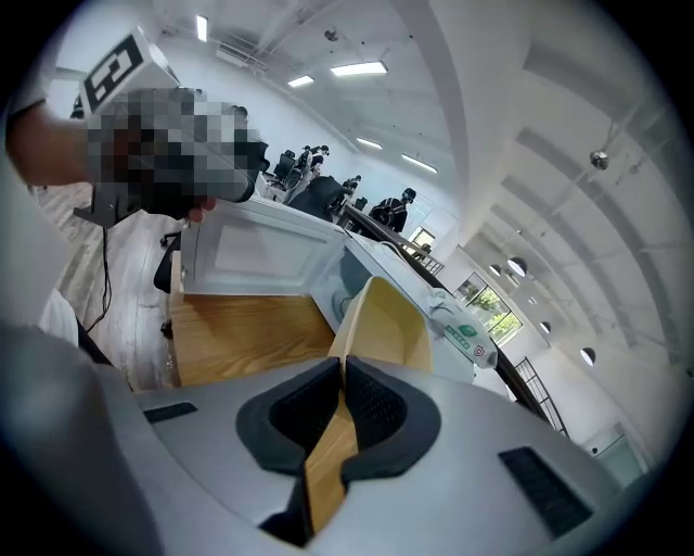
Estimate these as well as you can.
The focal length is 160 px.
Which one is more distant from the lens: the spot at pixel (326,272) or the spot at pixel (389,133)? Reply in plain English.
=> The spot at pixel (389,133) is further away.
How far is the spot at pixel (331,302) from me, looking through this camera? Reply in plain English.
=> Close to 0.51 m.
Looking at this photo, what's the depth of the spot at pixel (470,279)? Reply in plain English.
=> Maybe 4.84 m.
Please report the distance between the lens and the spot at pixel (398,134). Reply in plain English.
=> 3.95 m.
Please tell me the depth of the spot at pixel (431,240) as seen from the camera. Reply in plain English.
=> That's 4.82 m.
Does the spot at pixel (460,262) sit beyond the 2 m mark from the camera? Return a boolean.
=> true
